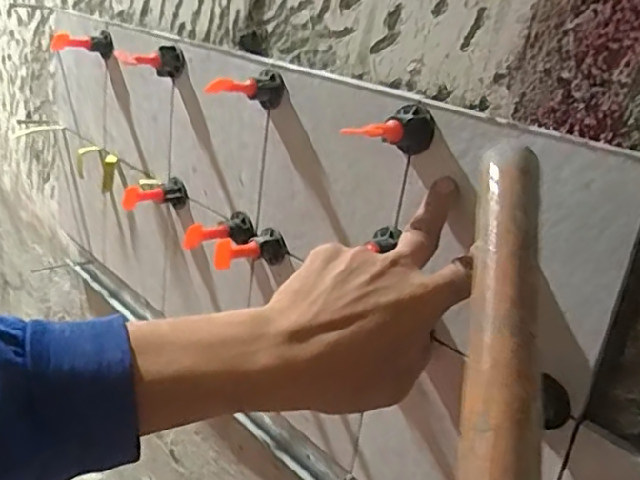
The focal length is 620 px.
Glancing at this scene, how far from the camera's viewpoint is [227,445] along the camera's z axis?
667 mm

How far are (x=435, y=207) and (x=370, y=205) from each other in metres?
0.075

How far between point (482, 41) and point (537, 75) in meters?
0.044

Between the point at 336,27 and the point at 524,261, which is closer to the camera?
the point at 524,261

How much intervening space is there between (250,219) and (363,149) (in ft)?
0.480

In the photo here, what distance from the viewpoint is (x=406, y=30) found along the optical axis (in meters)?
0.423

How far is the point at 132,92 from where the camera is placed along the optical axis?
669 mm

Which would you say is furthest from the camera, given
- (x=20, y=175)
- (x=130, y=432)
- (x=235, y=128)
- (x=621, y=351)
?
(x=20, y=175)

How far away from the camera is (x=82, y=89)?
0.752 metres

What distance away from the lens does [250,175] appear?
0.531m

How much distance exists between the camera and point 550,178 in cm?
33.5

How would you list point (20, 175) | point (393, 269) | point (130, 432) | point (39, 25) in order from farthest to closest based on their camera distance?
point (20, 175) > point (39, 25) > point (393, 269) > point (130, 432)

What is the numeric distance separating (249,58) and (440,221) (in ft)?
0.769

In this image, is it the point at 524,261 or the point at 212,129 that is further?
the point at 212,129

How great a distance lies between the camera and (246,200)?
0.541 meters

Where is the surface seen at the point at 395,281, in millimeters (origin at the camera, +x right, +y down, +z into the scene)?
(38, 21, 310)

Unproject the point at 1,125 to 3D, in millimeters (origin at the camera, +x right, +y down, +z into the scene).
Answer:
(-553, -199, 1084)

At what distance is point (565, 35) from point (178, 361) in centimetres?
26.6

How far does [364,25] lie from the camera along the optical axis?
44.9cm

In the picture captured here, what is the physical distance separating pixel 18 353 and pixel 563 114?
30.2 centimetres

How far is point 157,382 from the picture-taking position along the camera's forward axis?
27.4 cm

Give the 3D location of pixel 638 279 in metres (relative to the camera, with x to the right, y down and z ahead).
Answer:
(0.171, 0.021, 0.336)
